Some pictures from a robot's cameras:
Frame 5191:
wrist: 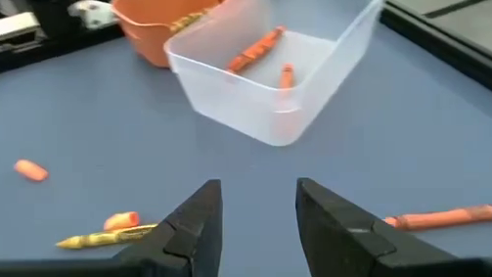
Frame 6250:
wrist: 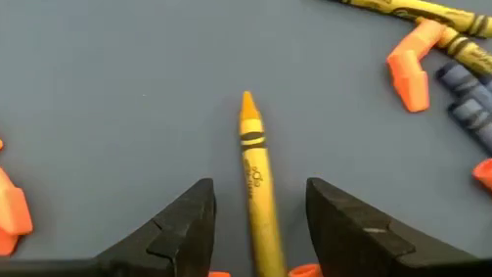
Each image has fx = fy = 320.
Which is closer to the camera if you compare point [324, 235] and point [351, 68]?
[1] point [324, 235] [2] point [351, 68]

1

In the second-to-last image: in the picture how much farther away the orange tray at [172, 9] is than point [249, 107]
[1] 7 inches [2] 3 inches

1

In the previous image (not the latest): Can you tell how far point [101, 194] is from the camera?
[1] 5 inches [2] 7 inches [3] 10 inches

3

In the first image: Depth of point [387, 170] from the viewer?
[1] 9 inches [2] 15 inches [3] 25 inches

1

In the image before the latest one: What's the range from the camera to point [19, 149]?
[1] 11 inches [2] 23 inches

1

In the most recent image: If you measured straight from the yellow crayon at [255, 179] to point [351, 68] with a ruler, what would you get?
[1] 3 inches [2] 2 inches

1

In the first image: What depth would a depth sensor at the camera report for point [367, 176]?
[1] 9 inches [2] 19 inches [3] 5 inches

1

